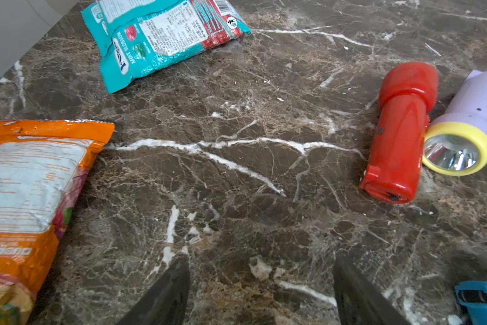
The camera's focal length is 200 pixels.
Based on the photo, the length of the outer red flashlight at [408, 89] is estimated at 12.3 cm.
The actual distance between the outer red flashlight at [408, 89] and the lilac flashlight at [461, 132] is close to 5.0 cm.
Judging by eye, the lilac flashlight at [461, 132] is 15.1 cm from the camera.
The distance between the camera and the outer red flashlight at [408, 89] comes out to 17.4 cm.
